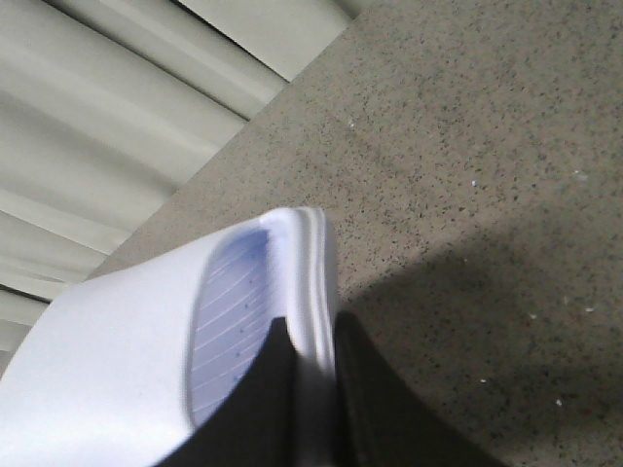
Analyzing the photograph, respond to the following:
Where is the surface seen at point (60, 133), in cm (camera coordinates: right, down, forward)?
(-31.9, -11.2, 60.4)

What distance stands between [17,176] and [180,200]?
8.14 inches

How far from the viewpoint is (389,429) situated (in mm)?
69

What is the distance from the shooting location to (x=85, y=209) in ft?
2.21

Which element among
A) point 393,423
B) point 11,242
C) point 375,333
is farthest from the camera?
point 11,242

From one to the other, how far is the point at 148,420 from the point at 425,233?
186mm

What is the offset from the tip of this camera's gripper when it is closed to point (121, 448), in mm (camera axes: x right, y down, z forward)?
(-64, 41, 39)

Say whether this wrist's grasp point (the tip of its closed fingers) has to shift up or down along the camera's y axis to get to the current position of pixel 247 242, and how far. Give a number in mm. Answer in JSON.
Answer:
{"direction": "up", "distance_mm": 25}

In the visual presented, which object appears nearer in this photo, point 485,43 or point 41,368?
point 41,368

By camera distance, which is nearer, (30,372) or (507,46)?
(30,372)

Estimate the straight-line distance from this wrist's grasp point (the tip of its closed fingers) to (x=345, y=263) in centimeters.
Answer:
21.4

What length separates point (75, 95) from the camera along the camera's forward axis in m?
0.55

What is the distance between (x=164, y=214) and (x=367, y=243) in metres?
0.42

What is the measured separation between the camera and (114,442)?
0.16m

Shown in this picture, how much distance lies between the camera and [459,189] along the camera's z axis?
0.918 feet

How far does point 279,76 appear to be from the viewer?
527mm

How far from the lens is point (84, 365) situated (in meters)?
0.18

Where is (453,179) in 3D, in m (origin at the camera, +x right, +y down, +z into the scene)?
(0.083, -0.026, 0.287)

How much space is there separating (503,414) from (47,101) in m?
0.59

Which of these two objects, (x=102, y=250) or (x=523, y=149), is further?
(x=102, y=250)

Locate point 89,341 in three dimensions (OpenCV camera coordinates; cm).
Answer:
(-8.8, 4.6, 18.8)

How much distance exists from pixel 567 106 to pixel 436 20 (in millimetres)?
157

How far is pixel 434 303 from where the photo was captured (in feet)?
0.85

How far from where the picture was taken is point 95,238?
0.73 m

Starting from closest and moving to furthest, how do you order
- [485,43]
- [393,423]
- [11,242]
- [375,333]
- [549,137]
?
[393,423] → [549,137] → [375,333] → [485,43] → [11,242]

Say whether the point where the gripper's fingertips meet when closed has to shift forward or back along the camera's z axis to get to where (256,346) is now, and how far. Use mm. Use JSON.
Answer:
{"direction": "forward", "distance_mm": 55}

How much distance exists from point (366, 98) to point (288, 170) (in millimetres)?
100
